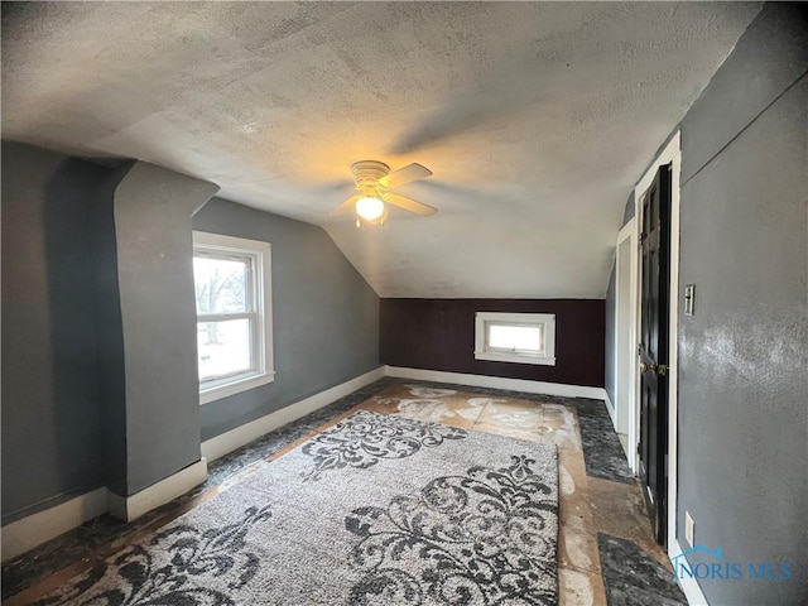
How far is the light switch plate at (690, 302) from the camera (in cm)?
141.5
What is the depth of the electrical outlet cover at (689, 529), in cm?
144.3
